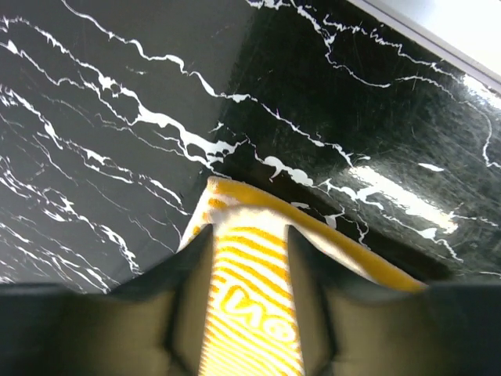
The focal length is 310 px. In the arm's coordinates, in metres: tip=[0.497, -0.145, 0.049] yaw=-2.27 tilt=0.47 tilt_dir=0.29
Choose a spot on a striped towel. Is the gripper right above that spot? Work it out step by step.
Striped towel: at (251, 337)
Going straight down, the gripper lands at: (270, 198)
Gap right in the picture ≈ -0.016 m
Gap up in the picture ≈ -0.165 m
Picture right, in the arm's axes = (cos(yaw), sin(yaw)) = (cos(-2.27), sin(-2.27)) = (-0.644, -0.765)
Picture up, in the arm's axes = (-sin(yaw), cos(yaw)) = (0.765, -0.644)
Move = gap right · picture right + gap up · picture up = -0.016 · (-0.644, -0.765) + (-0.165) · (0.765, -0.644) = (-0.116, 0.119) m
New position = tip + move = (0.497, -0.145) + (-0.116, 0.119) = (0.381, -0.026) m
Length of the move = √((-0.116)² + 0.119²) = 0.166 m
Lined up (within 0.02 m)? 0.166 ≥ 0.02, so no
